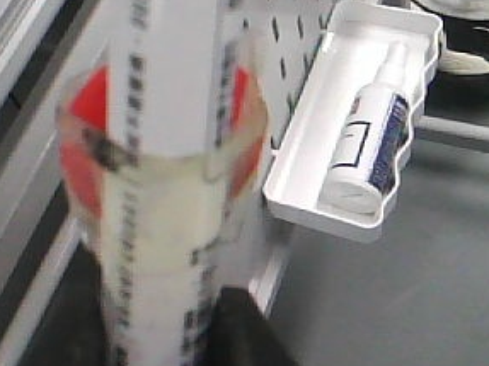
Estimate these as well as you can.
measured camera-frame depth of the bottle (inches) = 23
